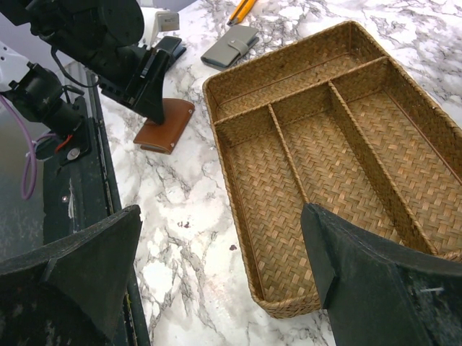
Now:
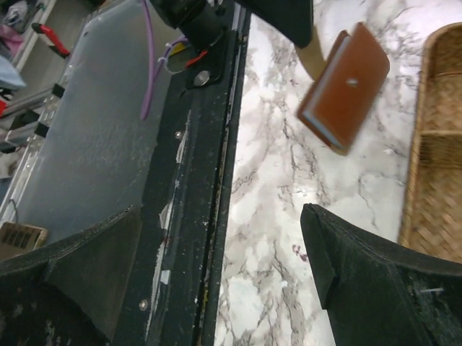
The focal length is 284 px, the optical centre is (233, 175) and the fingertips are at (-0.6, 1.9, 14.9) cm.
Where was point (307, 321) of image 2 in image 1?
[202, 260]
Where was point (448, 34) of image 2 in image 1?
[212, 82]
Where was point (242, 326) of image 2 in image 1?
[162, 292]
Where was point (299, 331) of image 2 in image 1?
[199, 268]
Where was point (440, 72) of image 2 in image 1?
[220, 102]
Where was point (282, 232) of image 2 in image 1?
[168, 219]
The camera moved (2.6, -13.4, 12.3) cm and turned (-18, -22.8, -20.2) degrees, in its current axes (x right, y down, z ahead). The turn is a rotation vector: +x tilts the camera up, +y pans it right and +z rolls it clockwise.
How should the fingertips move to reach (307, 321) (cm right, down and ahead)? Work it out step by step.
In image 1: (202, 260)
Lens distortion: small
With the camera's turn undone = (202, 260) rotated by (18, 22.8, 20.2) degrees = (303, 174)
Shift in y = 174 - 321 = -147 px
Pixels from centre = 174 - 175 = -1 px
Depth = (focal length * move down - pixels from centre * move ahead) / shift = (284 * (-13.4) - (-1) * 12.3) / (-147) = (-3805.6 - (-12.3)) / (-147) = -3793.3 / (-147) = 25.8 cm
Right of the camera ≈ 6.8 cm
Down from the camera ≈ 13.5 cm
From the fingertips = (right, down, depth) - fingertips = (6.8, 13.5, 25.8) - (-0.6, 1.9, 14.9) = (7.4, 11.6, 10.9) cm
Between the fingers? no
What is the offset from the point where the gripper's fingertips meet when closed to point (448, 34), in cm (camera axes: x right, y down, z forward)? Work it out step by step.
In image 1: (212, 82)
Lens distortion: small
With the camera's turn undone = (212, 82) rotated by (18, 22.8, 20.2) degrees = (397, -24)
Shift in y = -24 - 34 = -58 px
Pixels from centre = -24 - 175 = -199 px
Depth = (focal length * move down - pixels from centre * move ahead) / shift = (284 * (-13.4) - (-199) * 12.3) / (-58) = (-3805.6 - (-2447.7)) / (-58) = -1357.9 / (-58) = 23.4 cm
Right of the camera ≈ 18.0 cm
Down from the camera ≈ -11.7 cm
From the fingertips = (right, down, depth) - fingertips = (18.0, -11.7, 23.4) - (-0.6, 1.9, 14.9) = (18.6, -13.6, 8.5) cm
Between the fingers? no
